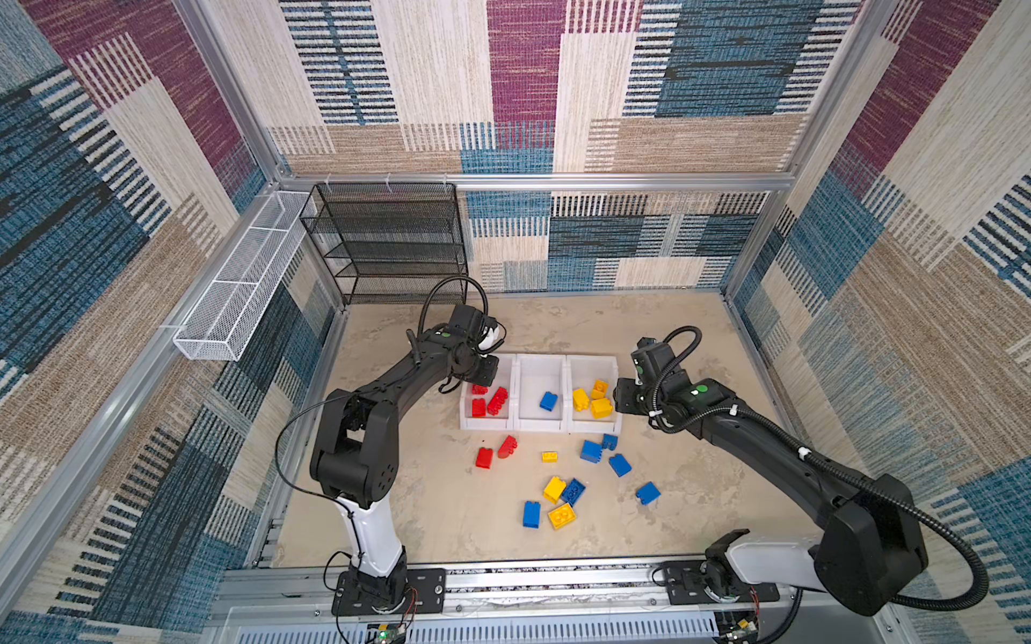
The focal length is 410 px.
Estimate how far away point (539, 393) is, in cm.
100.1
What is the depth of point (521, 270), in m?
1.204
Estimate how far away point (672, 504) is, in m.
0.849
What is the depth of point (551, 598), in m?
0.744
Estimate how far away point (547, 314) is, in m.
1.185
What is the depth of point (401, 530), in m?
0.821
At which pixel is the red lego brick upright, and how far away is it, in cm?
(484, 457), 92.2 cm
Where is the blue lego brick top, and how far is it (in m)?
(609, 441), 0.909 m
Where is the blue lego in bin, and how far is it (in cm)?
(548, 401), 99.5 cm
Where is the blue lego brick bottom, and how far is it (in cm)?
(572, 495), 84.5 cm
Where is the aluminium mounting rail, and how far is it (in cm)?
(614, 602), 73.9 cm
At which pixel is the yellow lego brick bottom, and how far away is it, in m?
(556, 487), 0.845 m
